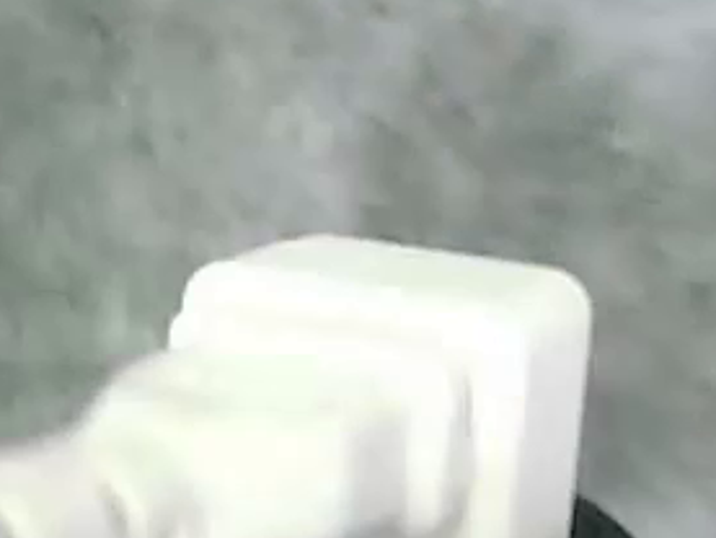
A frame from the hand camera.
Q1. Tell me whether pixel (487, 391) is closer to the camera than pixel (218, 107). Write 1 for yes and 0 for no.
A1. 1

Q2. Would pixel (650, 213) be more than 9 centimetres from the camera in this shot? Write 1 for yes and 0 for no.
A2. 1

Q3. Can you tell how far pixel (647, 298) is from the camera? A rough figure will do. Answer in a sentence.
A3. That's 13 centimetres.

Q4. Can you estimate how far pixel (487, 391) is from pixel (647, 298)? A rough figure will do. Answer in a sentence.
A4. It's about 4 centimetres.

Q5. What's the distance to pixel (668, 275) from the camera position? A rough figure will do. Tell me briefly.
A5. Roughly 13 centimetres.

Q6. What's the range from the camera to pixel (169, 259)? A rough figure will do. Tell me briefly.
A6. About 13 centimetres from the camera.

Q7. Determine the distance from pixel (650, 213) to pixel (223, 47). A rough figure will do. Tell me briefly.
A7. Roughly 5 centimetres.

